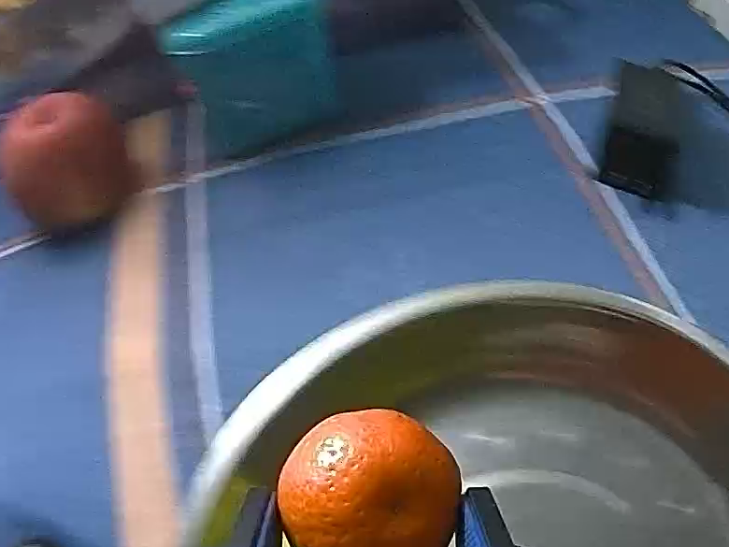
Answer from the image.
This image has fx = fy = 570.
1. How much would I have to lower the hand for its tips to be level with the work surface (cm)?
7.2 centimetres.
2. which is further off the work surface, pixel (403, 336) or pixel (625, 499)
Pixel (403, 336).
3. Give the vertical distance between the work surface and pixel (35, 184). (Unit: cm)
4.1 centimetres.
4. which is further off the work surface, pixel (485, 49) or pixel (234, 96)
Pixel (234, 96).
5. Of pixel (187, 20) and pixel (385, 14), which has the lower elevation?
Pixel (385, 14).
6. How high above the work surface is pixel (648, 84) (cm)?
3.8 centimetres.
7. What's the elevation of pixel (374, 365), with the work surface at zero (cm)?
2.2 centimetres.
